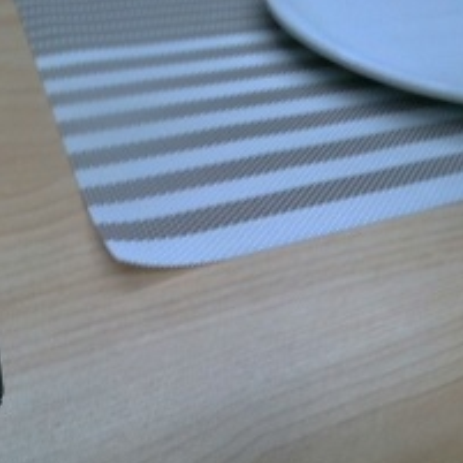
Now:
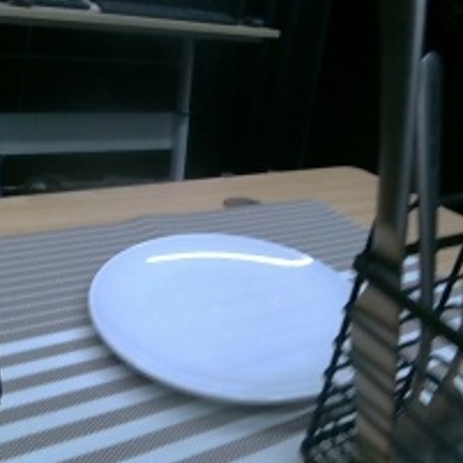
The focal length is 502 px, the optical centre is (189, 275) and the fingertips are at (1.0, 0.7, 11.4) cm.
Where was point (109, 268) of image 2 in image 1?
out of view
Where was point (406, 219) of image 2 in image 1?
out of view
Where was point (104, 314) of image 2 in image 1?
[297, 13]
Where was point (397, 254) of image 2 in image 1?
out of view
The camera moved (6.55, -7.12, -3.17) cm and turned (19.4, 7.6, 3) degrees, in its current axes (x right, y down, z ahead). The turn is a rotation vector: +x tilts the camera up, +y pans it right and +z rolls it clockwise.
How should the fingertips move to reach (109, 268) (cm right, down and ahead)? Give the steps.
In image 1: out of view, so can't triangulate
Depth by eye ≈ 37.4 cm
Right of the camera = (x - centre x) · depth / focal length = (109 - 189) · 37.4 / 502 = -6.0 cm
Down from the camera = (y - centre y) · depth / focal length = (268 - 275) · 37.4 / 502 = -0.5 cm
From the fingertips = (right, down, depth) - fingertips = (-6.0, -0.5, 37.4) - (1.0, 0.7, 11.4) = (-7.0, -1.2, 26.0) cm
Is that point where the fingertips would close? no
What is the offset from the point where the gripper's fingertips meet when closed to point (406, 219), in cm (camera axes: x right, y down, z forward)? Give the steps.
In image 1: out of view, so can't triangulate
Depth by eye ≈ 17.4 cm
Right of the camera = (x - centre x) · depth / focal length = (406 - 189) · 17.4 / 502 = 7.5 cm
Down from the camera = (y - centre y) · depth / focal length = (219 - 275) · 17.4 / 502 = -1.9 cm
From the fingertips = (right, down, depth) - fingertips = (7.5, -1.9, 17.4) - (1.0, 0.7, 11.4) = (6.5, -2.6, 6.0) cm
Is that point where the fingertips would close? no
